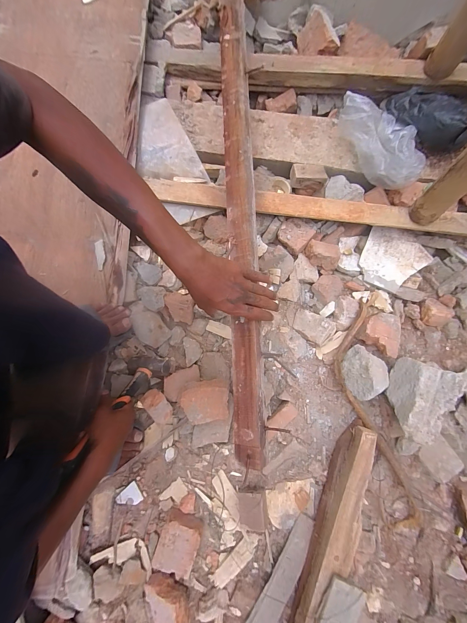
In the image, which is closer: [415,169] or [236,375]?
[236,375]

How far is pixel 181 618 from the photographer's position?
1.640 feet

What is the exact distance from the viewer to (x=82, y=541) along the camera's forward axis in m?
0.553

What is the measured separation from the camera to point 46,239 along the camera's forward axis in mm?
612

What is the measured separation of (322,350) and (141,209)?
1.597 ft

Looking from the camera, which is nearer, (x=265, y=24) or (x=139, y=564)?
(x=139, y=564)

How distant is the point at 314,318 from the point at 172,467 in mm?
487

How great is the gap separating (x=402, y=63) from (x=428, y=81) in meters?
0.094

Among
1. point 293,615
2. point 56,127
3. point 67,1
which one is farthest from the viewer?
point 67,1

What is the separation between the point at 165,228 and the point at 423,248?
66.1 centimetres

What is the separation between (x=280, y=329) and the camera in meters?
0.626

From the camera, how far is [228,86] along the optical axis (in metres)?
0.535

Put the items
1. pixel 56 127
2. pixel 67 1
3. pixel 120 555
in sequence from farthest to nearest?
pixel 67 1 > pixel 120 555 > pixel 56 127

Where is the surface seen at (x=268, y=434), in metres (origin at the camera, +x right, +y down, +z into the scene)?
(0.082, 0.284, 0.584)

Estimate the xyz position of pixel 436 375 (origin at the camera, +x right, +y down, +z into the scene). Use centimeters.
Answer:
(39.8, 12.5, 49.4)

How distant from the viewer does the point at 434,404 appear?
0.478 m

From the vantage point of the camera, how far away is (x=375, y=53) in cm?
67.1

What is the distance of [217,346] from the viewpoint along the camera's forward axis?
2.076 feet

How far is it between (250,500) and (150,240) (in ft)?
1.836

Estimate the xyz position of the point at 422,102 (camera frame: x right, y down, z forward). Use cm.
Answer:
(44.4, -48.9, 58.9)

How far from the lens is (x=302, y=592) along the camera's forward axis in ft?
1.638

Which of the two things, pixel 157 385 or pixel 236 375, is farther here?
pixel 157 385

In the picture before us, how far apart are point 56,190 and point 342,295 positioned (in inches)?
29.61
